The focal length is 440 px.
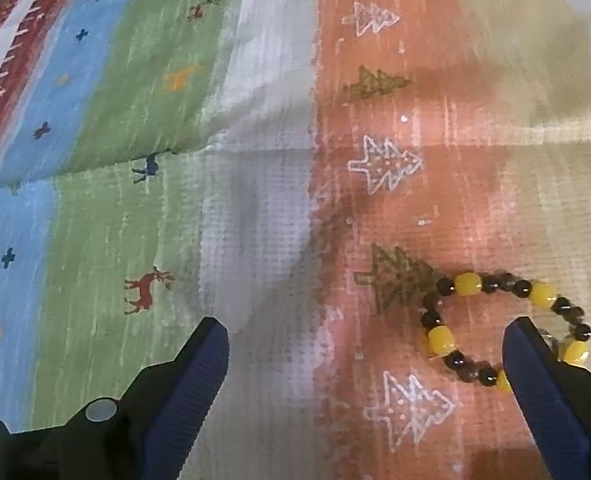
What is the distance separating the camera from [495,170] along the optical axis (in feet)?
0.767

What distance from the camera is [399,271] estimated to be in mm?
222

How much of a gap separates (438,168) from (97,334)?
0.224 metres

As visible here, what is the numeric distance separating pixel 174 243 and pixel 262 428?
11.4cm

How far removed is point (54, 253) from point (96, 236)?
0.037 metres

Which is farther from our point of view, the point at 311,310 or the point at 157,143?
the point at 157,143

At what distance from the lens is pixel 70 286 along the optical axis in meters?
0.256

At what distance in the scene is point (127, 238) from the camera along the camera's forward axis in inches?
10.20

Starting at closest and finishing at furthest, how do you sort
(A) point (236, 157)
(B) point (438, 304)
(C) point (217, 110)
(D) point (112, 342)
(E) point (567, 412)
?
(E) point (567, 412) → (B) point (438, 304) → (D) point (112, 342) → (A) point (236, 157) → (C) point (217, 110)

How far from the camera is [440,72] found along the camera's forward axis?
0.877ft

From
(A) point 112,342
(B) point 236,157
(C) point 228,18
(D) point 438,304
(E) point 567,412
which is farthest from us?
(C) point 228,18

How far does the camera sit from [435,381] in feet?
0.645

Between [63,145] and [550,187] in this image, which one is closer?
[550,187]

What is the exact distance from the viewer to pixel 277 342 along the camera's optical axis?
217 mm

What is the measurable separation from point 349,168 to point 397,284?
0.074 meters

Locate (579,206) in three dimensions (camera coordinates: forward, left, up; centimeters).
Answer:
(21.5, -16.2, 1.8)

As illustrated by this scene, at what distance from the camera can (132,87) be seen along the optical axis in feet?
1.028

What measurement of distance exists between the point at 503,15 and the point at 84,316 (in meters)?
0.362

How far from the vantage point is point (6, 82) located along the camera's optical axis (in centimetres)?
37.0

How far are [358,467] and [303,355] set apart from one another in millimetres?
61

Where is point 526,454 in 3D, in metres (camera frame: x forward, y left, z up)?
(0.174, -0.107, -0.107)

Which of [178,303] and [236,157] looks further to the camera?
[236,157]

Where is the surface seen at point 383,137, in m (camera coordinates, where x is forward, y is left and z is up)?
(0.254, -0.052, 0.061)
